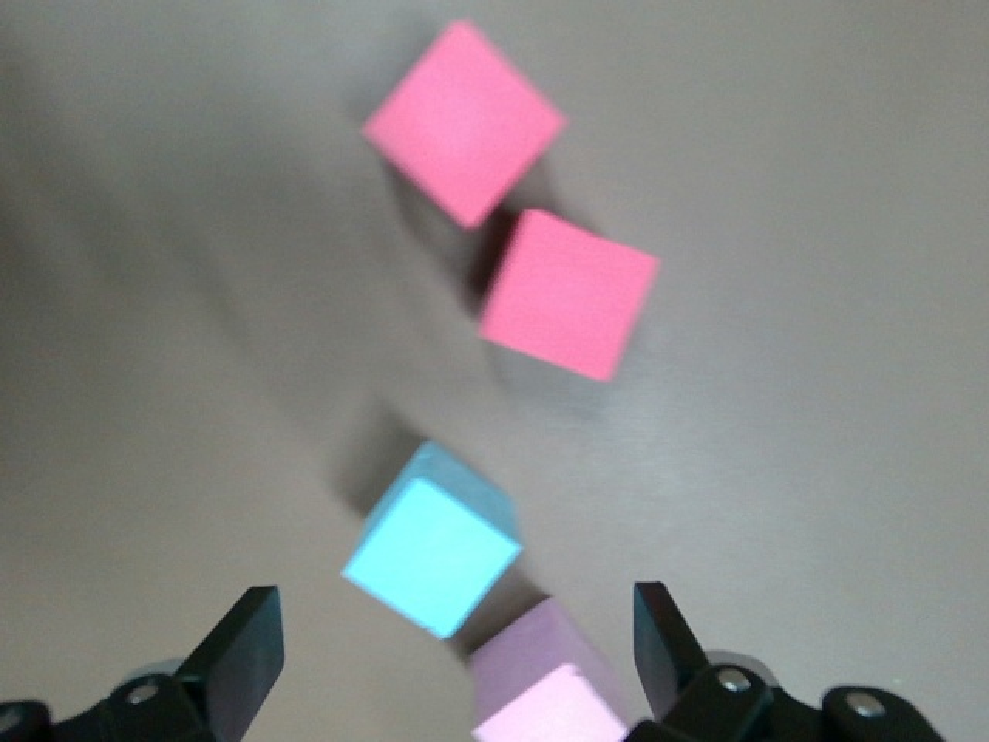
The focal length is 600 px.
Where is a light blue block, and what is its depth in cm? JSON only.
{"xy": [433, 549], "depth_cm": 27.3}
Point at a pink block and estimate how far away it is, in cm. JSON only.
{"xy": [547, 688], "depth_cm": 29.2}
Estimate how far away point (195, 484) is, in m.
0.32
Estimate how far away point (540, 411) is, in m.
0.33
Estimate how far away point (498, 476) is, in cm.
33.2
